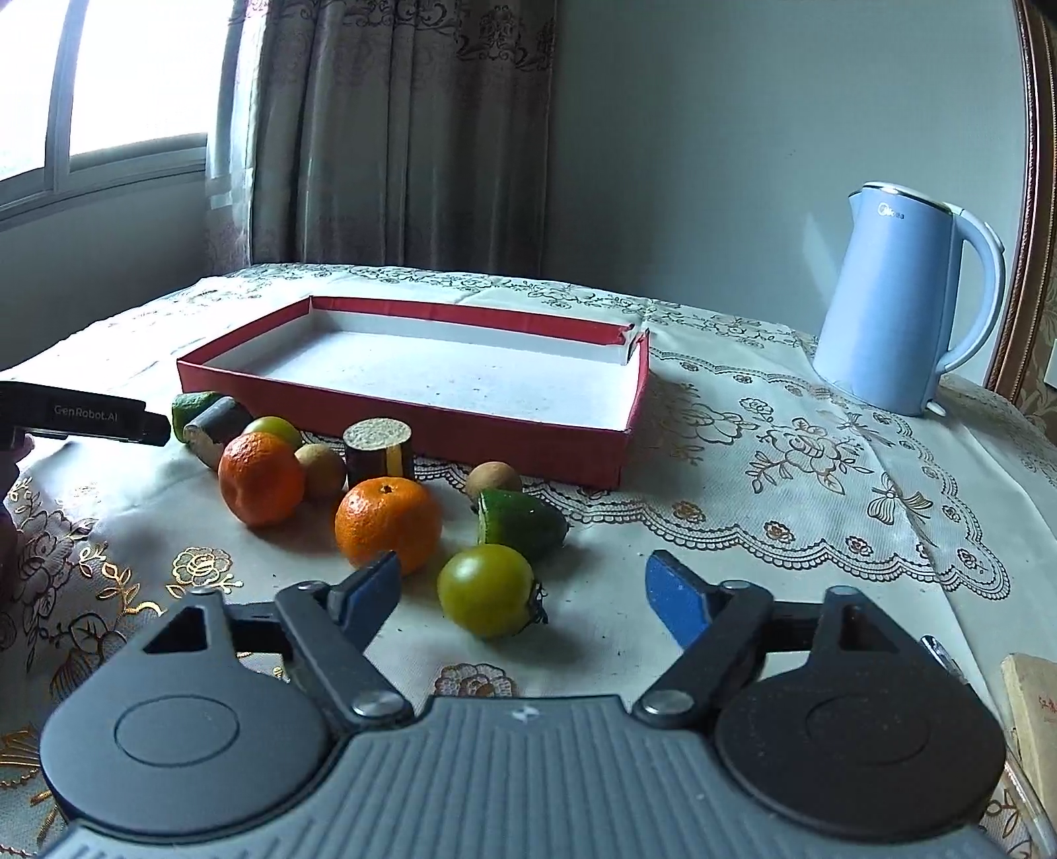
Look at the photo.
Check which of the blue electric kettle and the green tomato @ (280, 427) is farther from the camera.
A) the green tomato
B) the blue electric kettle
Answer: B) the blue electric kettle
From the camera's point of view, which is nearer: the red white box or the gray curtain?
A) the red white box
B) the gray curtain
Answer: A) the red white box
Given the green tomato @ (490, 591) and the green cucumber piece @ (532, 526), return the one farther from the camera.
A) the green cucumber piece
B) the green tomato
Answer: A) the green cucumber piece
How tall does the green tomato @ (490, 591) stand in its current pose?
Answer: 32 millimetres
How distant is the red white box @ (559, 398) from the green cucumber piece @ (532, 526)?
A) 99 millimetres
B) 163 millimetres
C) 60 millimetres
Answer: B) 163 millimetres
